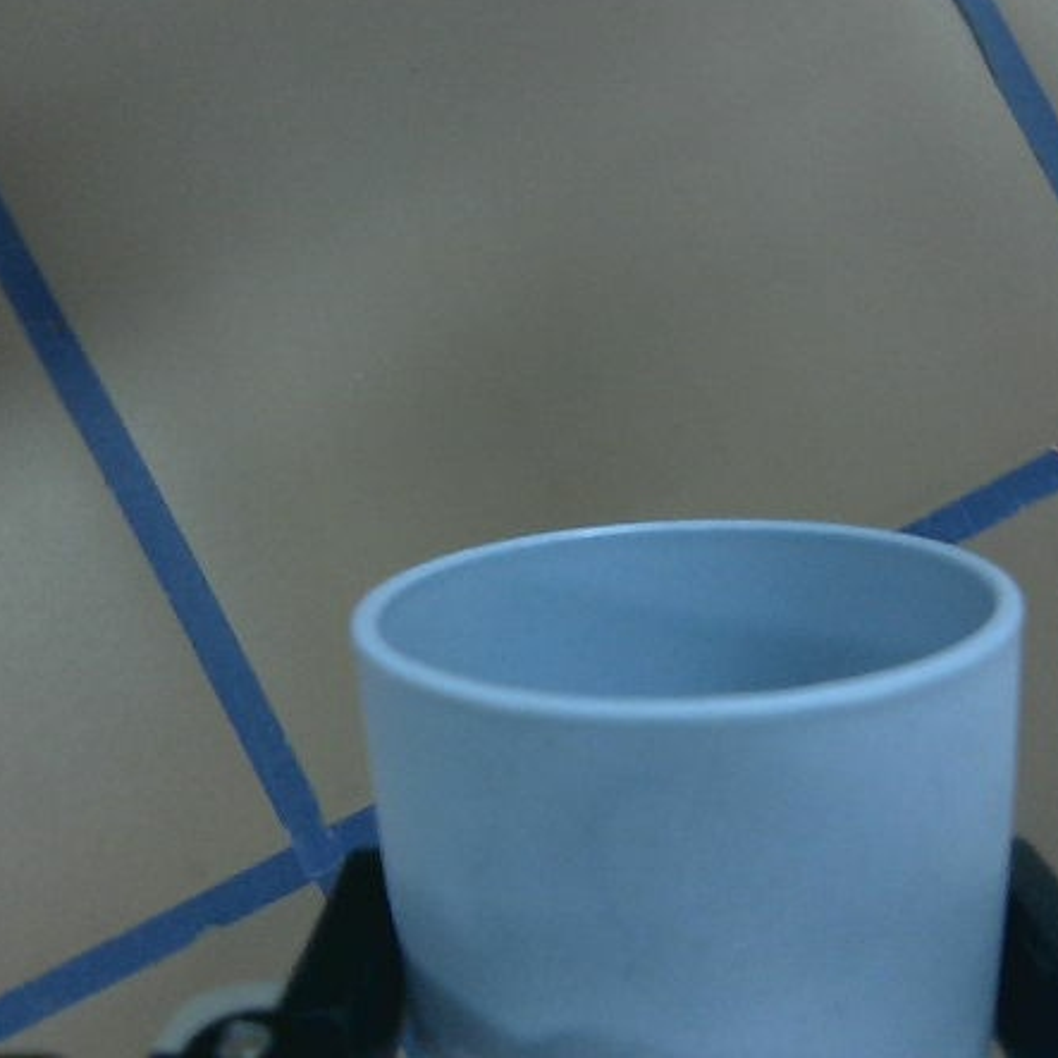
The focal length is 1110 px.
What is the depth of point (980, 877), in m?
0.131
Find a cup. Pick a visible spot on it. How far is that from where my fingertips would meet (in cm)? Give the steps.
Where the fingertips would meet: at (684, 888), depth ≈ 16.0 cm
Cup: at (686, 820), depth ≈ 11.0 cm
Forward = object depth - fingertip depth = 11.0 - 16.0 = -5.0 cm
Right of the fingertips ≈ -0.4 cm
Down from the fingertips ≈ -2.5 cm
Straight-line distance = √(forward² + right² + down²) = √((-5.0)² + (-0.4)² + (-2.5)²) = 5.6 cm
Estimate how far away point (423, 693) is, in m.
0.120
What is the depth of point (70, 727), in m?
0.255
